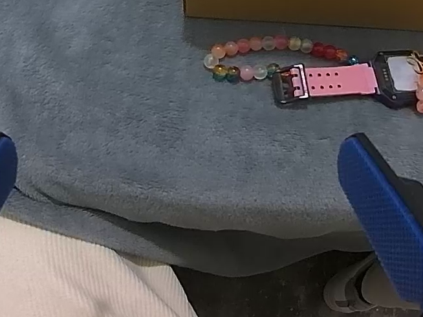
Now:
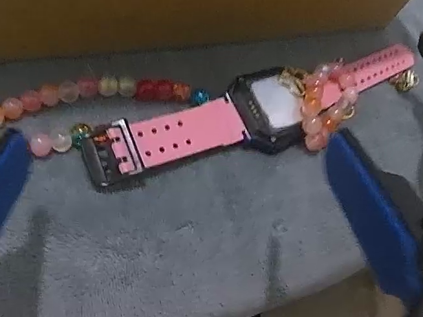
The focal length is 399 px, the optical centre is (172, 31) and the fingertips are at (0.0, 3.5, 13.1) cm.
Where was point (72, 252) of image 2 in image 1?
[252, 139]
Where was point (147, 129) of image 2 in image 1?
[315, 73]
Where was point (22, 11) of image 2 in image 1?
out of view
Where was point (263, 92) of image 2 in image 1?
[394, 65]
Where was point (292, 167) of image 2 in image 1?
[402, 120]
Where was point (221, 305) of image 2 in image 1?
[335, 200]
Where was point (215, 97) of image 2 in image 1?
[362, 62]
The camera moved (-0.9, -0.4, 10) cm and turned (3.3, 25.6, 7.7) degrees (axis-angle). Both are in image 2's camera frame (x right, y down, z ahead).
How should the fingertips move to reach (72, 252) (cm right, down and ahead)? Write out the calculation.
In image 1: (252, 139)
Lens distortion: too large to triangulate
Estimated depth ≈ 13.4 cm
Right of the camera ≈ -3.9 cm
Down from the camera ≈ 8.6 cm
From the fingertips = (right, down, depth) - fingertips = (-3.9, 8.6, 13.4) - (0.0, 3.5, 13.1) = (-3.9, 5.1, 0.3) cm
If I closed now, would that point be between the fingertips? no
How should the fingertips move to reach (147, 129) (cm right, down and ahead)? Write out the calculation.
In image 1: (315, 73)
Lens distortion: small
Without the rotation = (315, 73) rotated by (-3.3, -25.6, -7.7) degrees = (137, 87)
Parallax in y = 87 - 129 = -42 px
Pixels from centre = 87 - 31 = 56 px
Depth = (focal length * move down - pixels from centre * move ahead) / parallax = (399 * (-0.4) - 56 * 10) / (-42) = (-159.6 - 560) / (-42) = -719.6 / (-42) = 17.1 cm
Right of the camera = (x - centre x) * depth / focal length = (147 - 172) * 17.1 / 399 = -1.1 cm
Down from the camera = (y - centre y) * depth / focal length = (129 - 31) * 17.1 / 399 = 4.2 cm
From the fingertips = (right, down, depth) - fingertips = (-1.1, 4.2, 17.1) - (0.0, 3.5, 13.1) = (-1.1, 0.7, 4.0) cm
If I closed now, would that point be between the fingertips? no
